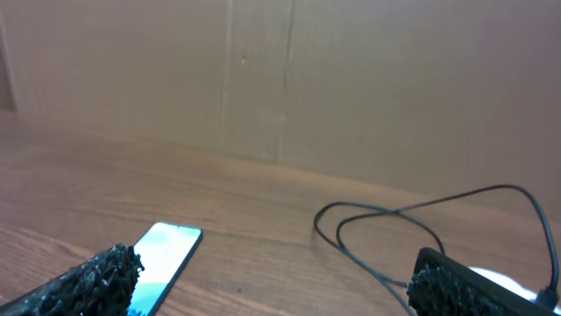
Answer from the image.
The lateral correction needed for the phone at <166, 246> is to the left.
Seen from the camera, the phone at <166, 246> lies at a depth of 370 millimetres.
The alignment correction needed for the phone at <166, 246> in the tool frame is 146 millimetres left and 189 millimetres down.
